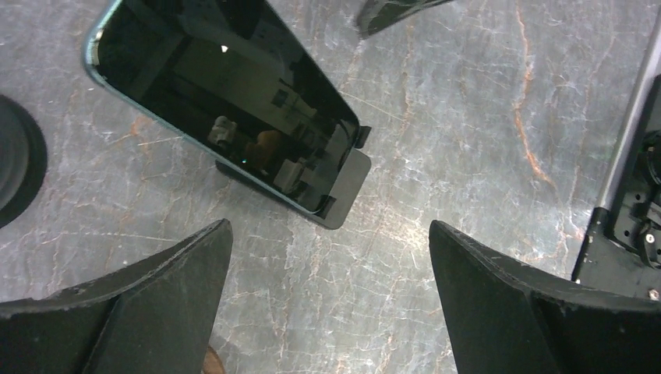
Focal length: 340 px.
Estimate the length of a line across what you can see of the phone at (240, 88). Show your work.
Real span: about 6.9 cm
Endpoints: (201, 146), (285, 24)
Apparent span = sqrt((285 - 201)^2 + (146 - 24)^2) = 148 px
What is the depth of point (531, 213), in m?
0.319
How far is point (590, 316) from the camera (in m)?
0.056
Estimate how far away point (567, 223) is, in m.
0.324
